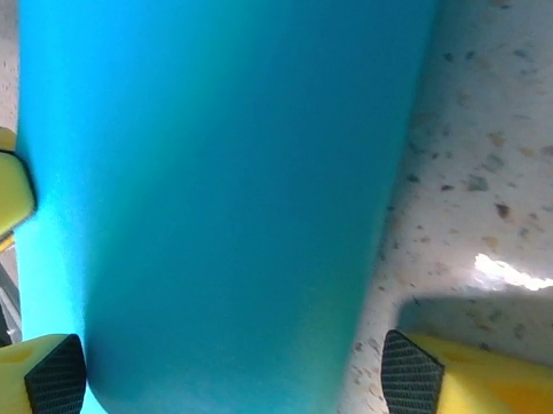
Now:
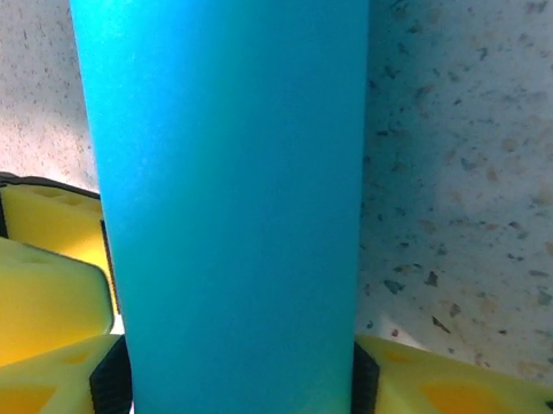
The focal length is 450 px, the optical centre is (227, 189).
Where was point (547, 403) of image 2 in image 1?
on the gripper
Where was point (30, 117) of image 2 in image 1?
hidden
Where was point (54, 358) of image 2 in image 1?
on the gripper
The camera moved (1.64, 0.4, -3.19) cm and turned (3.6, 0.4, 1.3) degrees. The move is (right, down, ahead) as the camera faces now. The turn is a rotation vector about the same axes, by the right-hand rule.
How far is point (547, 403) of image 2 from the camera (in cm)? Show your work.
Match in image 1: it moves with the camera, so can't triangulate
Depth by eye ≈ 6.1 cm
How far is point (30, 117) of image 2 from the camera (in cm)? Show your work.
Match in image 1: hidden, so can't triangulate
Depth by eye ≈ 27.6 cm
